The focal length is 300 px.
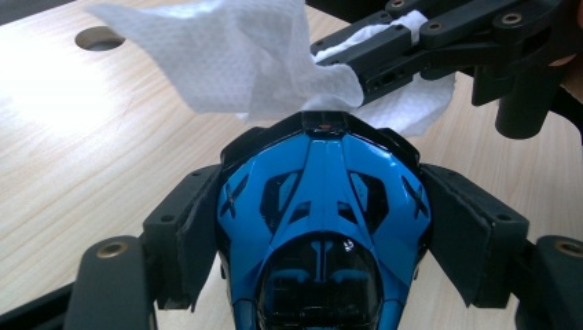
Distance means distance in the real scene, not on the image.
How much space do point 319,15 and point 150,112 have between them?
0.930 ft

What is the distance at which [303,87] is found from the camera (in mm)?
108

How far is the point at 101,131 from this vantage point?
0.828 ft

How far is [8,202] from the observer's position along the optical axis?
20.5cm

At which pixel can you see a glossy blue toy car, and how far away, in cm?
[323,227], 7.6 cm

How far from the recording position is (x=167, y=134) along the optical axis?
0.856 feet

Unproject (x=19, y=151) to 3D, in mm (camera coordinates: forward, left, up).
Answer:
(230, 211, 10)

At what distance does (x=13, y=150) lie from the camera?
230 millimetres

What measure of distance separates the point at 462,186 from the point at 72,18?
431 millimetres

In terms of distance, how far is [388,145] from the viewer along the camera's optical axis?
3.17 inches

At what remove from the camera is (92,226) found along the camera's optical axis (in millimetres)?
205

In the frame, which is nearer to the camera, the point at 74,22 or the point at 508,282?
the point at 508,282

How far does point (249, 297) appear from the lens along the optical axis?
0.264 ft

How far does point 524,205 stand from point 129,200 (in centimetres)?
33.9

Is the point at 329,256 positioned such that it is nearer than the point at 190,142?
Yes

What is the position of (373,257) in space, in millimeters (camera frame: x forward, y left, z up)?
(77, -21, -24)

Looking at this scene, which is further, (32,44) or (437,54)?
(32,44)

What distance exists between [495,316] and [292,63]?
22.7 centimetres
